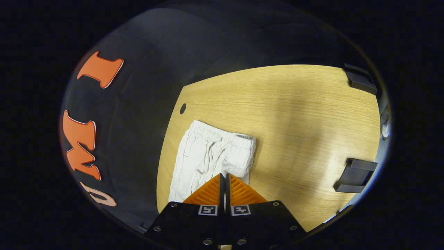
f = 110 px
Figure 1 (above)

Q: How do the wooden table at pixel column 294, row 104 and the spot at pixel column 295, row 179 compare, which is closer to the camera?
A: Looks like the spot at pixel column 295, row 179.
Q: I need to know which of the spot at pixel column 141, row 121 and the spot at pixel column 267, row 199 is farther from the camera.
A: The spot at pixel column 141, row 121 is further away.
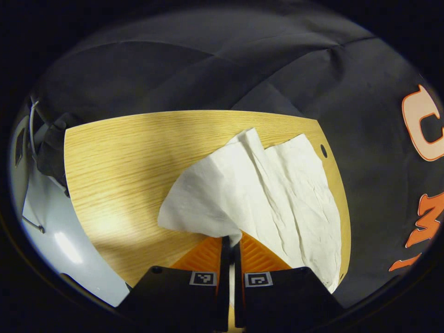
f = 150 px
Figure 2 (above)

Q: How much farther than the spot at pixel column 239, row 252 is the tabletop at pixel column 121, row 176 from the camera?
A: That's about 3.1 cm.
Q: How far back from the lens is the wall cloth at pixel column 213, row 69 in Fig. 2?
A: About 38.8 cm from the camera.
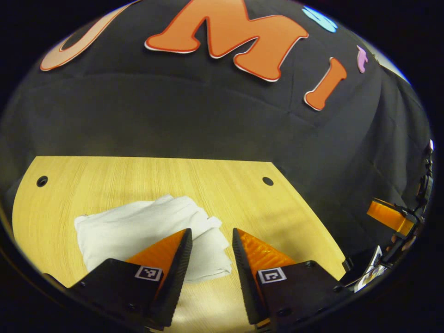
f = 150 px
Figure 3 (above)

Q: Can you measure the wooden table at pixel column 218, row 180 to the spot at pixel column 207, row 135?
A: Straight line: 18.7 cm.
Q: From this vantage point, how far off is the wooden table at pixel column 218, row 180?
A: 53.1 cm, roughly.
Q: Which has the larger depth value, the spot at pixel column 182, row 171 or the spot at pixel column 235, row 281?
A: The spot at pixel column 182, row 171 is farther.
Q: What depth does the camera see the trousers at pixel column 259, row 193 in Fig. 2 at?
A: Roughly 20.6 cm from the viewpoint.
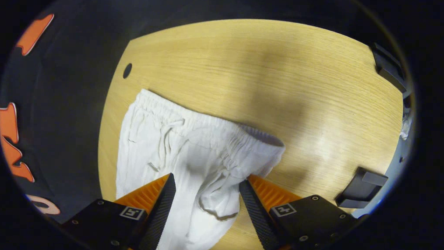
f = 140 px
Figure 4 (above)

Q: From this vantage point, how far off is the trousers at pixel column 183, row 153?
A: Its depth is about 18.3 cm.
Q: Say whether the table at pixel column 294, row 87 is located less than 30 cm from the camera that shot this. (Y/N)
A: Y
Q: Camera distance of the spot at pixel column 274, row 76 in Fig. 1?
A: 19.4 cm from the camera.
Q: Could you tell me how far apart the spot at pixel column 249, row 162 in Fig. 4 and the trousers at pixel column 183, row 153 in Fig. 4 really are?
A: It comes to 9.1 cm.
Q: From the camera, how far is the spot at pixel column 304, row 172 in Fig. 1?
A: Roughly 11.5 cm from the viewpoint.
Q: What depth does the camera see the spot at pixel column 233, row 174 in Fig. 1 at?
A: I'd estimate 15.9 cm.
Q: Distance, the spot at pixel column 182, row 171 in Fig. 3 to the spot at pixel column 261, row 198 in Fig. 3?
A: My estimate is 31.2 cm.
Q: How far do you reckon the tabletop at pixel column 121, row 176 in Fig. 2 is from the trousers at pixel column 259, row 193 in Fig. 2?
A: Roughly 18.0 cm in a straight line.
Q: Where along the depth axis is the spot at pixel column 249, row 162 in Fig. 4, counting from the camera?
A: 13.8 cm, roughly.
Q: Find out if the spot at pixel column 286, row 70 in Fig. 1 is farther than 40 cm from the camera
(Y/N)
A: N
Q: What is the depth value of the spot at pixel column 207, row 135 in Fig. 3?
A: That's 47.6 cm.
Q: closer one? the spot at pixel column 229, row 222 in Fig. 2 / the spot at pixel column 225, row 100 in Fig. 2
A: Looks like the spot at pixel column 229, row 222 in Fig. 2.
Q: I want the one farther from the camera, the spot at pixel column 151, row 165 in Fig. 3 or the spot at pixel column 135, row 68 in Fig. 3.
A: The spot at pixel column 151, row 165 in Fig. 3 is the farther one.
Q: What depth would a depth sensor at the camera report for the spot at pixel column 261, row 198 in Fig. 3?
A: I'd say 52.0 cm.
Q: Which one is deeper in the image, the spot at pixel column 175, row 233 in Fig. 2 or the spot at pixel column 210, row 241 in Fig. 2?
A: Farther: the spot at pixel column 175, row 233 in Fig. 2
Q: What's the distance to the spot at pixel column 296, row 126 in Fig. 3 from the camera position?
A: The camera is 53.5 cm from the spot at pixel column 296, row 126 in Fig. 3.
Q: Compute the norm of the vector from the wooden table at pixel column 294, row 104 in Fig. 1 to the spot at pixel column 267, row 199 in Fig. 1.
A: Around 18.4 cm, point to point.
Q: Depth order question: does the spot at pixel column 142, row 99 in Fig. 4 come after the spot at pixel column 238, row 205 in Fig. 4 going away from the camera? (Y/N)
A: Y
